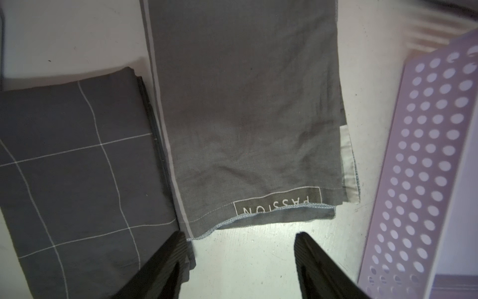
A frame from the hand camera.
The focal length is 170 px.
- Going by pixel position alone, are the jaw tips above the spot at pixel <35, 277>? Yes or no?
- Yes
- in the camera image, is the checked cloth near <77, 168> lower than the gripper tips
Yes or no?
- No
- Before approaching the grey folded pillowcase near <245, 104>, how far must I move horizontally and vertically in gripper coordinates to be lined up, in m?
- Right 0.008m / up 0.043m
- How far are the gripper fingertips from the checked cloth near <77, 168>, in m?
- 0.204m
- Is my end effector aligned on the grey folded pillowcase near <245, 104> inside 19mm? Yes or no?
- No
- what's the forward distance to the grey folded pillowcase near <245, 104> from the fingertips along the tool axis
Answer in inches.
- 5.0in
